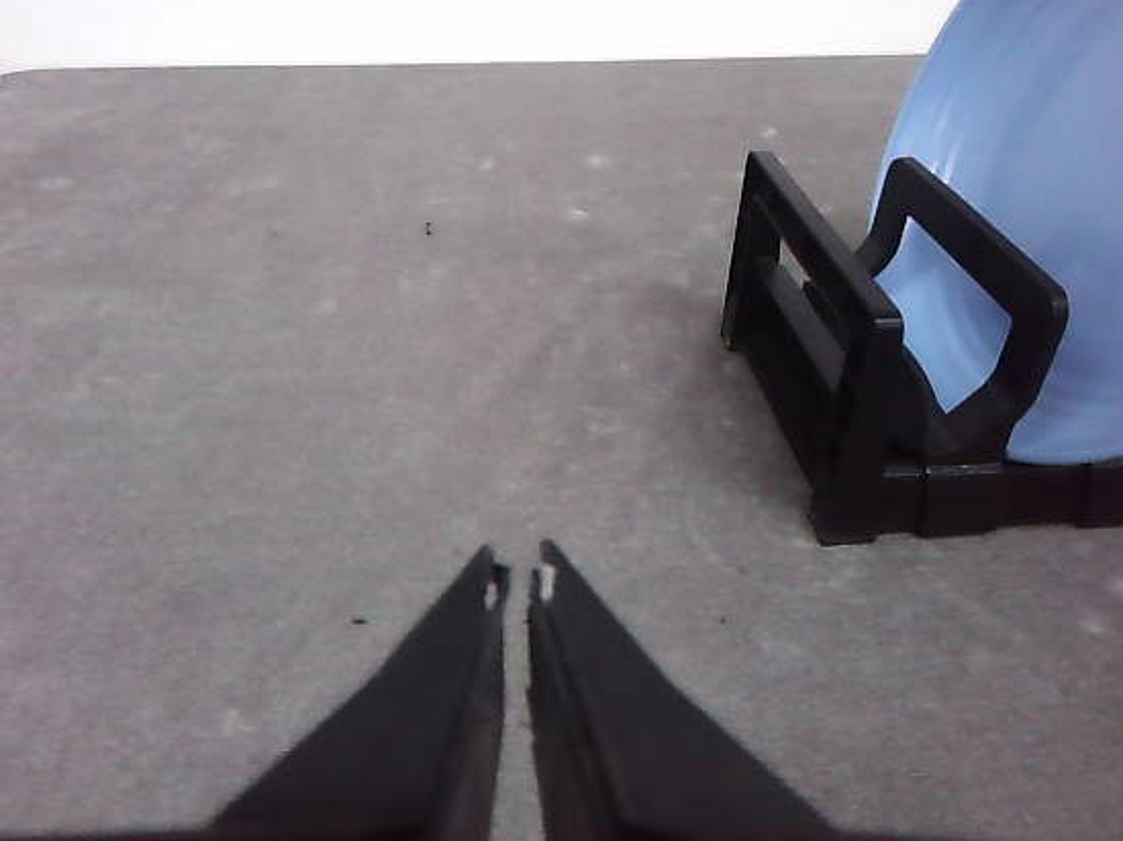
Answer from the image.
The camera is 0.21 m above the table.
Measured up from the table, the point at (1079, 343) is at 0.04 m.
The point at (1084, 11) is 0.12 m above the table.
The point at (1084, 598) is 0.00 m above the table.
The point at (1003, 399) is 0.04 m above the table.
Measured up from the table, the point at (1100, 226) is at 0.07 m.
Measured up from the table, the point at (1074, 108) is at 0.10 m.
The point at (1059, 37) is 0.11 m above the table.
